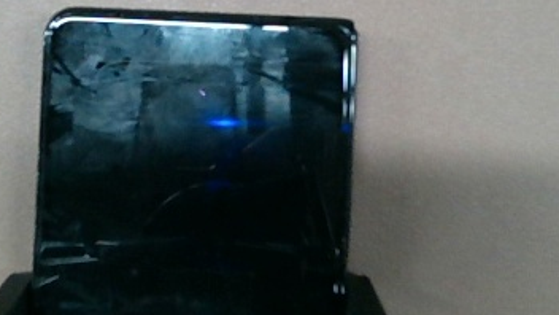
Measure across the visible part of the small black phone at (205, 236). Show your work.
Real size ≈ 7.0 cm
Edges: (36, 229), (347, 242)
Size in pixels = √((347 - 36)² + (242 - 229)²) = 311 px
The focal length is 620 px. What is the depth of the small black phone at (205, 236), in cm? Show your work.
Distance from the camera = focal length · real size / size in pixels = 620 · 7.0 / 311 = 14.0 cm
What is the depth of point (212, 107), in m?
0.14
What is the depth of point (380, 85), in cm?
14.9
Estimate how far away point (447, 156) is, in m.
0.15
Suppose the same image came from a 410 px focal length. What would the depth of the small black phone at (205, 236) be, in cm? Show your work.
Distance from the camera = focal length · real size / size in pixels = 410 · 7.0 / 311 = 9.2 cm
